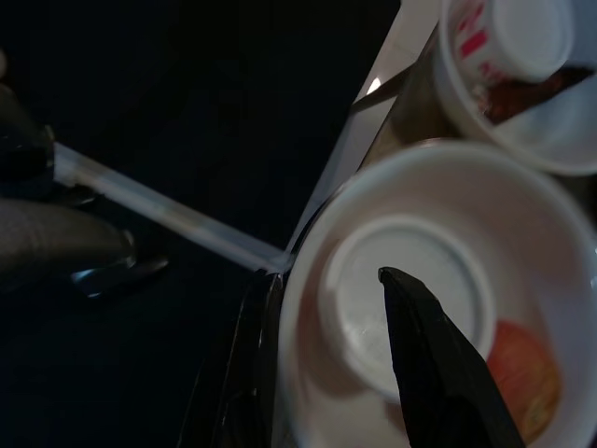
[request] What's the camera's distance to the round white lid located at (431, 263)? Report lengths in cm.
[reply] 15.9
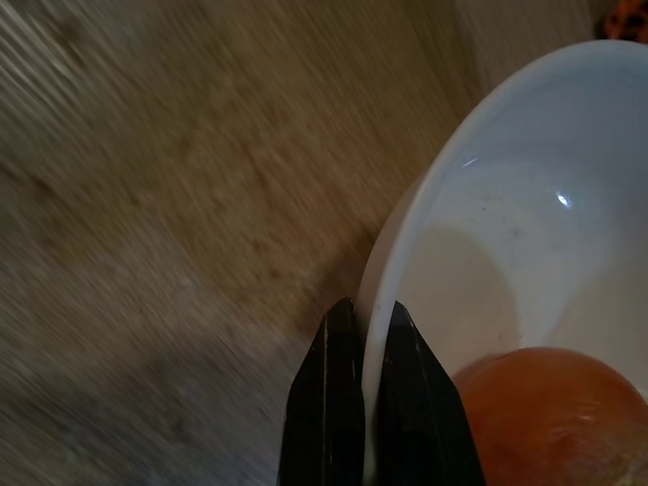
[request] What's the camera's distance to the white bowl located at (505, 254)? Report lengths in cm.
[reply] 14.0
